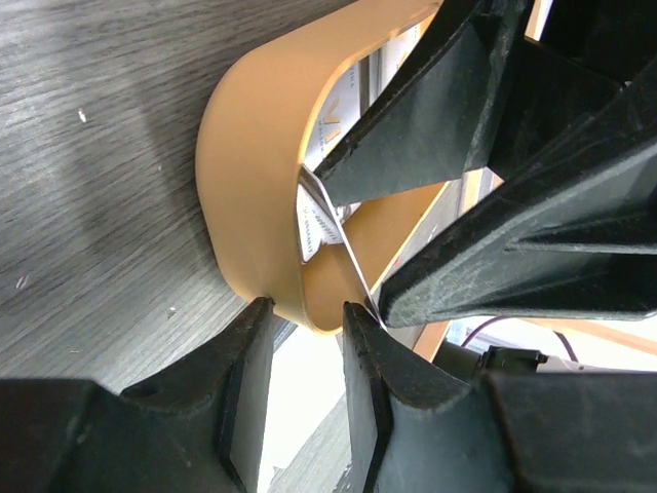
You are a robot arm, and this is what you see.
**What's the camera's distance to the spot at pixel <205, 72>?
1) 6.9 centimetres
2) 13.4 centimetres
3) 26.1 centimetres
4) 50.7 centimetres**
2)

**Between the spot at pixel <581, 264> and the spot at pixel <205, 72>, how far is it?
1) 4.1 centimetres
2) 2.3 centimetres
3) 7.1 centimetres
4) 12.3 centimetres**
4)

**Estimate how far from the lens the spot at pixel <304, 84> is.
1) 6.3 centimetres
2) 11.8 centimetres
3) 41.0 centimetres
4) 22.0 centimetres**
2)

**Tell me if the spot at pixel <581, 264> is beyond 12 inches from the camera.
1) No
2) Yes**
1)

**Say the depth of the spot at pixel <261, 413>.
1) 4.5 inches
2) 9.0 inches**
1)

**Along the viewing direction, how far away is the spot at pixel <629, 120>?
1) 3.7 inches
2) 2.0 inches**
1)

